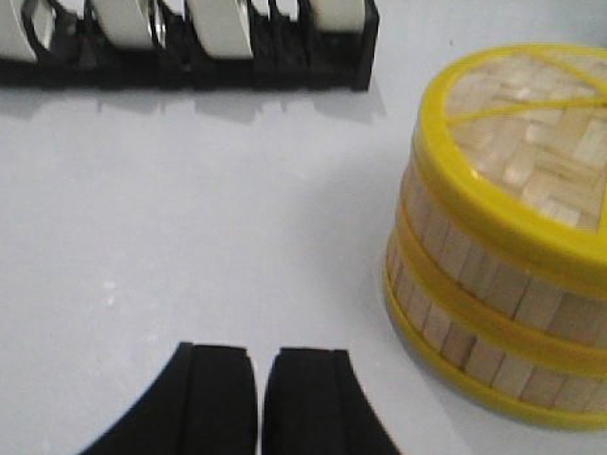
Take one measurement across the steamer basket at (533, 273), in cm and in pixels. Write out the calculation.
Physical size ≈ 25.5 cm
Opposite edges: (532, 46), (532, 420)
Apparent size = 420 − 46 = 374 px
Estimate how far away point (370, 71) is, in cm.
66.6
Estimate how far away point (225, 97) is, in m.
0.662
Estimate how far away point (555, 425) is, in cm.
40.1
